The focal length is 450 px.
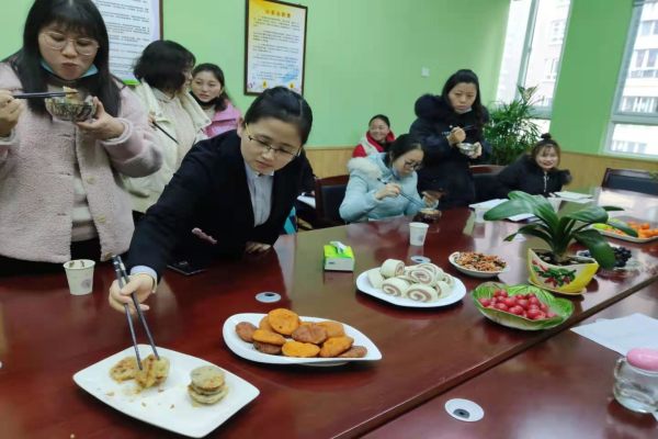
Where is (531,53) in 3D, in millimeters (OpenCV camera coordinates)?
(2797, -2297, 6164)

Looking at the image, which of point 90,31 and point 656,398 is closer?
point 656,398

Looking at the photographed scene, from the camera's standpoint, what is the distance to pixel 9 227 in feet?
3.86

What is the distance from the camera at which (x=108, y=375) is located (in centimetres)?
76

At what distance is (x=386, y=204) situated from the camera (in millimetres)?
2361

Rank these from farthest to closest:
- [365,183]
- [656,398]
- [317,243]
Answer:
[365,183] → [317,243] → [656,398]

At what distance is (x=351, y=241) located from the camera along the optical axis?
1729 millimetres

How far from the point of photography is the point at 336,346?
87 cm

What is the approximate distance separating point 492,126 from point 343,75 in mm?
2235

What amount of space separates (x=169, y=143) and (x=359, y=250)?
3.74ft

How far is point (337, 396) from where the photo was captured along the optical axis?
0.79m

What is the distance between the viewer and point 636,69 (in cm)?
512

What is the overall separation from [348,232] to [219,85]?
144 centimetres

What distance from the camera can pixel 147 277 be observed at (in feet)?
3.16

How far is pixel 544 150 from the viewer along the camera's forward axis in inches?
132

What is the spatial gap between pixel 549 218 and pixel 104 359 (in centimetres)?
126

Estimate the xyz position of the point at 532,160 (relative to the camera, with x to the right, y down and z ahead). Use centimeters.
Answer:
(157, -45, 345)

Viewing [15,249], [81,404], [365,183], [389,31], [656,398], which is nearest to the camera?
[81,404]

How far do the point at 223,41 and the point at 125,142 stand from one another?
273 cm

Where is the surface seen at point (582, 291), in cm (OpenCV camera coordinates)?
(78, 22, 138)

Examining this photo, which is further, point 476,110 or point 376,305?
point 476,110

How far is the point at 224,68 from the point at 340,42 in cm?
131

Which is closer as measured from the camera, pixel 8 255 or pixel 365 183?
pixel 8 255
